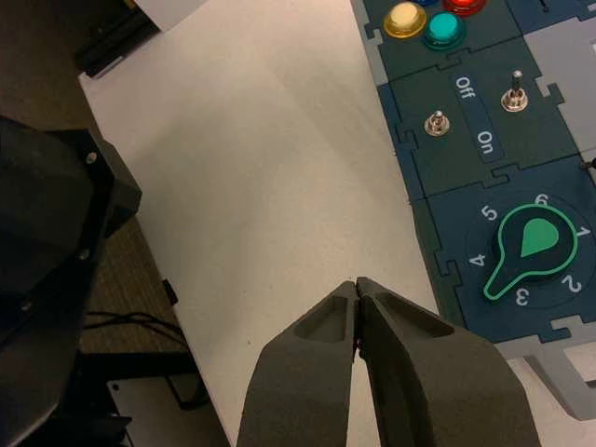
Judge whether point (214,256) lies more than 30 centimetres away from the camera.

Yes.

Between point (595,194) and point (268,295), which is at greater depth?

Point (268,295).

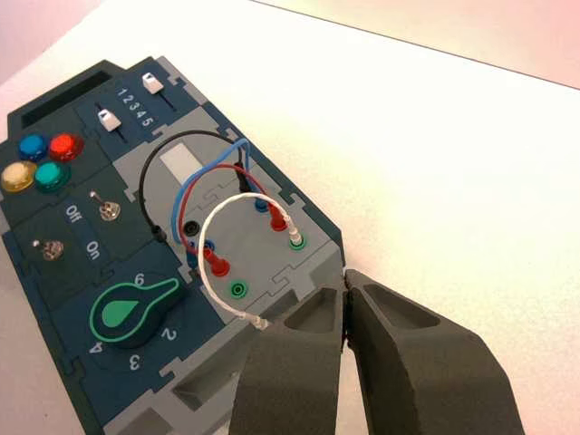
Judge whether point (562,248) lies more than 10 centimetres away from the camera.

Yes.

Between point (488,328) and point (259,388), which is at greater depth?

Point (488,328).

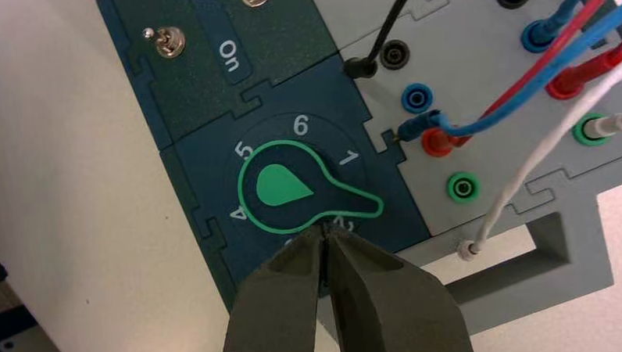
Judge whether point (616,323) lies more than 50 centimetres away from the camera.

No.

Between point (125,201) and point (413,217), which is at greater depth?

Point (125,201).

